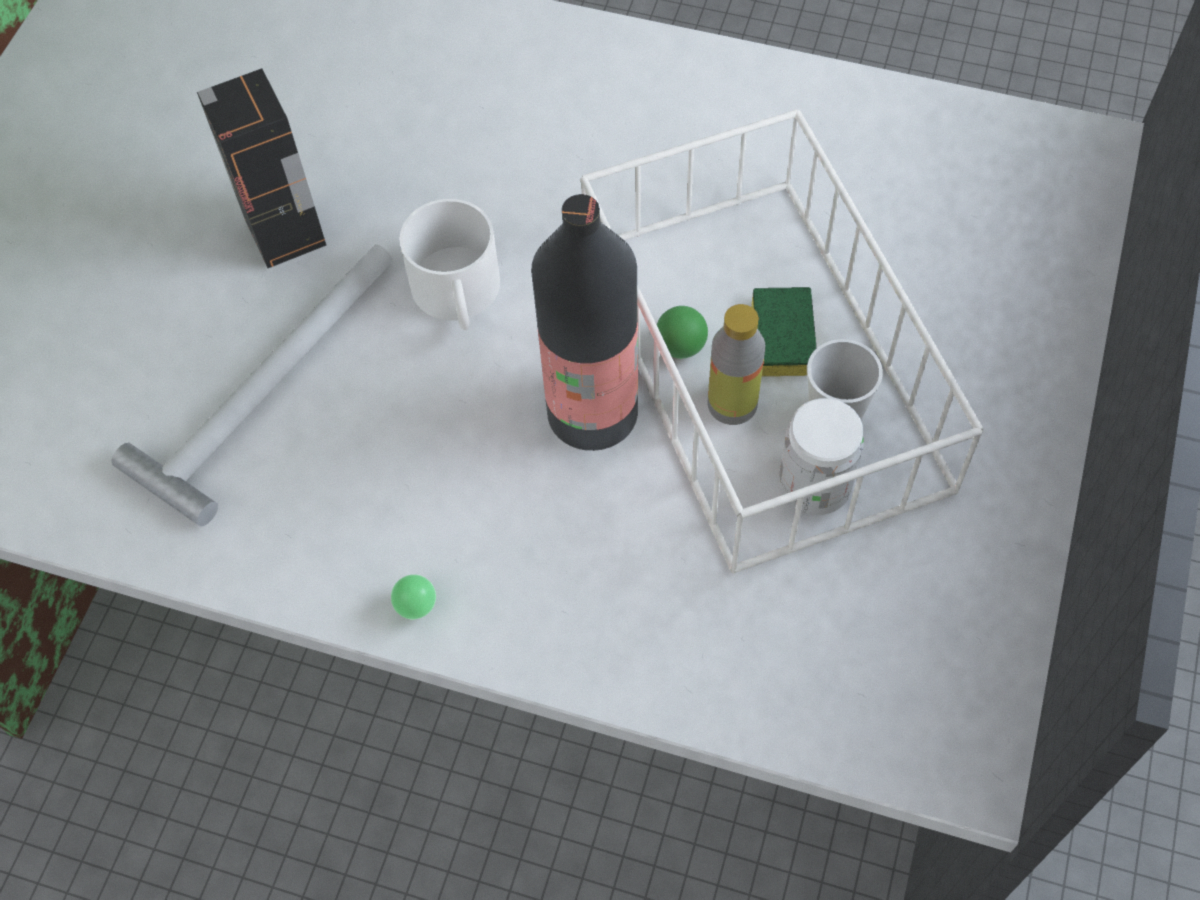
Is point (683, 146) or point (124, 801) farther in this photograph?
point (124, 801)

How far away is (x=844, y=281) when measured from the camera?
1.50 metres

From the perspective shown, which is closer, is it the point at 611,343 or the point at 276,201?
the point at 611,343

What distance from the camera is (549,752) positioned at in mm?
2092

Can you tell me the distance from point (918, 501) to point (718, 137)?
40.0cm

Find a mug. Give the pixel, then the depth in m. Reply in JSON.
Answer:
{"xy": [446, 249], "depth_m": 1.532}

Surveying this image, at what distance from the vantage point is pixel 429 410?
4.738ft

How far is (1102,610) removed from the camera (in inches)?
44.29

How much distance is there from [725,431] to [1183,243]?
1.457 feet

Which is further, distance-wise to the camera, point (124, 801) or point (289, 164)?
point (124, 801)

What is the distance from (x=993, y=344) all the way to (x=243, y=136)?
742 mm

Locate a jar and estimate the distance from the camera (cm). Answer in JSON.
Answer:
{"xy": [821, 453], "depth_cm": 128.9}

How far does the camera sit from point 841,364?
1396 mm

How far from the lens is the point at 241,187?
1418 mm

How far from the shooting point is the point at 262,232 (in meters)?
1.48

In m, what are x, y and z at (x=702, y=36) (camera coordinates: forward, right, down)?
(1.671, 0.115, -0.463)

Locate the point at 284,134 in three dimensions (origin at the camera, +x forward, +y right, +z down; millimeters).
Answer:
(1388, -293, -293)

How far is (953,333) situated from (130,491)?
809 mm

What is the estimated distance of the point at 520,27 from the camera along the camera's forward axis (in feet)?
5.53
